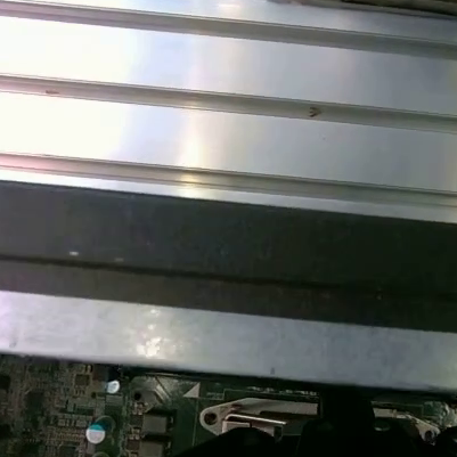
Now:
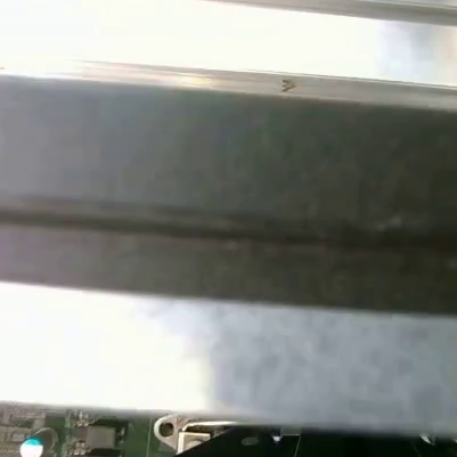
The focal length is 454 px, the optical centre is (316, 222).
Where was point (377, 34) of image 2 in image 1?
[396, 68]
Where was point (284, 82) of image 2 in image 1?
[311, 109]
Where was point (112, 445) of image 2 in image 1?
[163, 431]
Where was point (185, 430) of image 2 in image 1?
[227, 419]
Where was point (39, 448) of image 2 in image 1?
[102, 433]
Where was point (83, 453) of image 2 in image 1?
[138, 437]
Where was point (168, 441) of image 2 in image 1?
[211, 429]
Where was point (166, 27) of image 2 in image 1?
[206, 60]
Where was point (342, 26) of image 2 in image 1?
[364, 60]
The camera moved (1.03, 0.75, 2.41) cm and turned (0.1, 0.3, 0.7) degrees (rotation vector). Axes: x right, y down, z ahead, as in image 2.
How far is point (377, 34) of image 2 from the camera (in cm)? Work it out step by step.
Match in image 1: (396, 68)
Lens distortion: small
Without the rotation = (396, 68) rotated by (-0.1, -0.3, -0.7) degrees = (392, 68)
Shift in y = 68 - 34 = 34 px
Pixels from centre = 68 - 222 = -154 px
Depth = (focal length · move down - pixels from centre · move ahead) / shift = (454 · 0.75 - (-154) · 2.41) / 34 = (340.5 - (-371.14)) / 34 = 711.64 / 34 = 20.9 cm
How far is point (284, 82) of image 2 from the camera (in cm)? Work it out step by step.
Match in image 1: (311, 109)
Lens distortion: small
Without the rotation = (311, 109) rotated by (-0.1, -0.3, -0.7) degrees = (307, 110)
Shift in y = 110 - 82 = 28 px
Pixels from centre = 110 - 222 = -112 px
Depth = (focal length · move down - pixels from centre · move ahead) / shift = (454 · 0.75 - (-112) · 2.41) / 28 = (340.5 - (-269.92)) / 28 = 610.42 / 28 = 21.8 cm
